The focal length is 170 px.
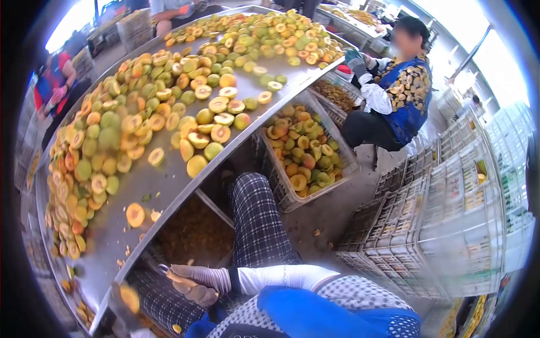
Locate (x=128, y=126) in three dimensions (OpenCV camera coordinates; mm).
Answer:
(-471, -147, 380)

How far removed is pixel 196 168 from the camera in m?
0.458

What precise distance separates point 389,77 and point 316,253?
0.993 meters

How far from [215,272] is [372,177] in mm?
1106

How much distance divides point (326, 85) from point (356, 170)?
65.9 centimetres

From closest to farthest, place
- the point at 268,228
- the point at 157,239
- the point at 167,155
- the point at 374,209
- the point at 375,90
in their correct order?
the point at 268,228, the point at 167,155, the point at 157,239, the point at 375,90, the point at 374,209

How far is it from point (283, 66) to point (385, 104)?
21.98 inches

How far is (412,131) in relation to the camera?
2.376 ft

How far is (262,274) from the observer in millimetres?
324

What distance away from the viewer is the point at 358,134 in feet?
2.376

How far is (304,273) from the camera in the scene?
0.321m

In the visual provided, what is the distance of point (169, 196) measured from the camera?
0.431 metres

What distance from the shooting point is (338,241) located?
83.8 centimetres

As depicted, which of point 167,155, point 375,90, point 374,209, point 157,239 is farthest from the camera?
point 374,209

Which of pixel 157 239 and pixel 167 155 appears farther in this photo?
pixel 157 239

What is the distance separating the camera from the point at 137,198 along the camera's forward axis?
0.399m

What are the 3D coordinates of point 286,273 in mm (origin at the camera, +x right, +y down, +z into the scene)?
(19, 214, 324)

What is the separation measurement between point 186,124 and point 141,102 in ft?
0.758

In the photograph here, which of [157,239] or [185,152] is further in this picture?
[157,239]

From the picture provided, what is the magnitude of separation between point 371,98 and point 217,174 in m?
0.839

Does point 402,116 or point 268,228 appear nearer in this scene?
point 268,228

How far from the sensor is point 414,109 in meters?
0.612

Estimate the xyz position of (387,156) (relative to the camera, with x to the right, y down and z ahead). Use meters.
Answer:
(0.860, -0.134, 1.152)
